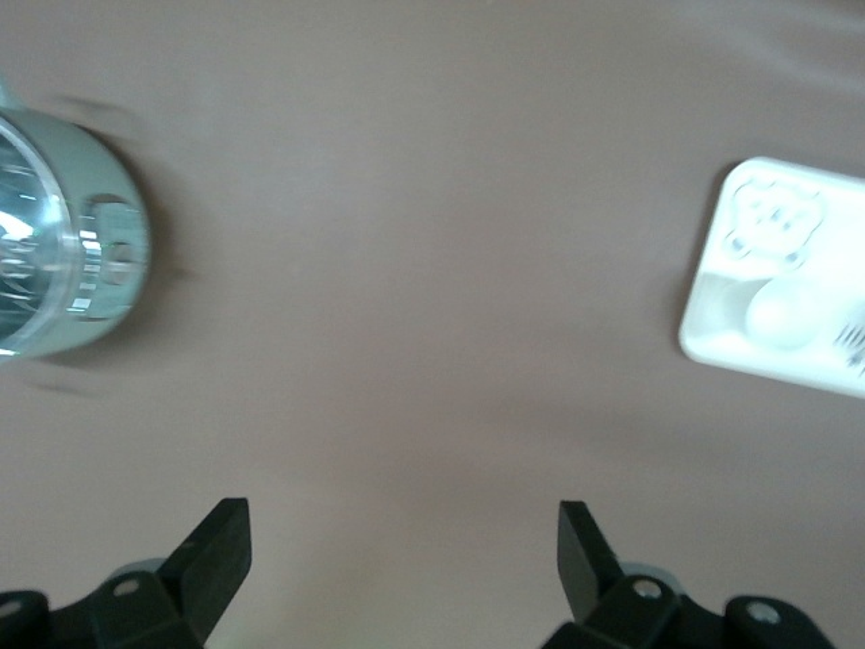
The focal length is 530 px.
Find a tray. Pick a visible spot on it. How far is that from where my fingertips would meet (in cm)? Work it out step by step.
Where the fingertips would meet: pixel (403, 528), depth: about 16.4 cm
Tray: pixel (757, 217), depth: about 56.1 cm
Forward = object depth - fingertip depth = 56.1 - 16.4 = 39.7 cm
Right of the fingertips: about 35.7 cm
Down from the fingertips: about -18.5 cm
Straight-line distance = sqrt(forward^2 + right^2 + down^2) = sqrt(39.7^2 + 35.7^2 + (-18.5)^2) = 56.5 cm
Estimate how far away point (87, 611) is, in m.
0.101
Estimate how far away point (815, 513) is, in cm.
62.1
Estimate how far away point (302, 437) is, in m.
0.611
